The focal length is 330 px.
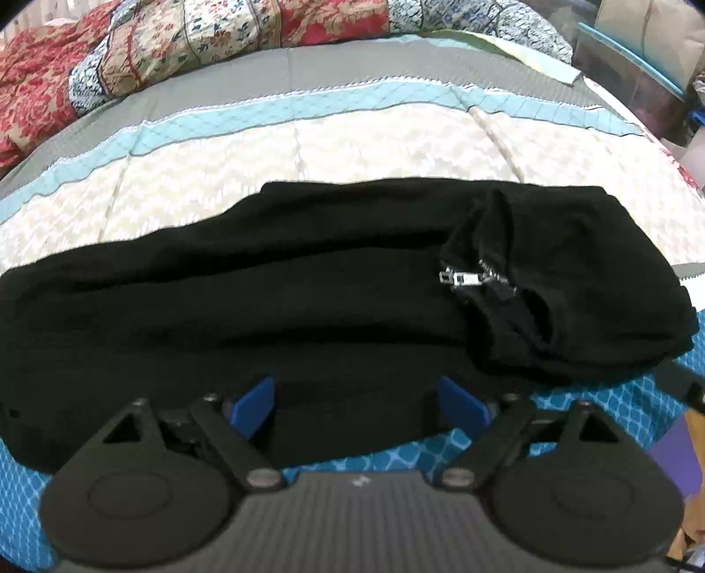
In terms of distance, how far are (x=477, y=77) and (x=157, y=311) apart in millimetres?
542

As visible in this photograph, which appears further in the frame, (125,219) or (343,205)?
(125,219)

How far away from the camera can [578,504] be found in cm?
4.4

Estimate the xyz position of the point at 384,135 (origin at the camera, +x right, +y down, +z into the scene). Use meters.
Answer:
(0.024, -0.174, 0.310)

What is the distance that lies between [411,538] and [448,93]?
472 millimetres

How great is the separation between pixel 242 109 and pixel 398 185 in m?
0.271

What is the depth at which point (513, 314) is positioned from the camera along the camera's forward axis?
0.553ft

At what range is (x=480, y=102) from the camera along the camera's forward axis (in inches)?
14.32

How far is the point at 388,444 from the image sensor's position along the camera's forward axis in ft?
0.536

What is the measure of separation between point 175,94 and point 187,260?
0.401 metres

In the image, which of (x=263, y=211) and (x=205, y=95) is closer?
(x=263, y=211)

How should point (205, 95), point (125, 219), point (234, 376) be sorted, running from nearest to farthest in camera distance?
point (234, 376), point (125, 219), point (205, 95)

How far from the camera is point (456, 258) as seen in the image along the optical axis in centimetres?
19.9

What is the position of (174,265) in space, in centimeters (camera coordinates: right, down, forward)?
(-12.1, -2.5, 18.9)

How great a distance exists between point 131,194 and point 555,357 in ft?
1.285

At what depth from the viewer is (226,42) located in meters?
0.406

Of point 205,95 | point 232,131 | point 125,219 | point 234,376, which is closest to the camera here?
point 234,376

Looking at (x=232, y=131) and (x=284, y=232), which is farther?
(x=232, y=131)

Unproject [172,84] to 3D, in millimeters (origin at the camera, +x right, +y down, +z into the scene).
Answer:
(-324, -377, 402)

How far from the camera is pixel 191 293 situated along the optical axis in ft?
0.596

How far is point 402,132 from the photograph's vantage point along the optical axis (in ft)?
1.024

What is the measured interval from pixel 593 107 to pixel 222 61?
0.687 metres

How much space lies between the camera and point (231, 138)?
31.3cm
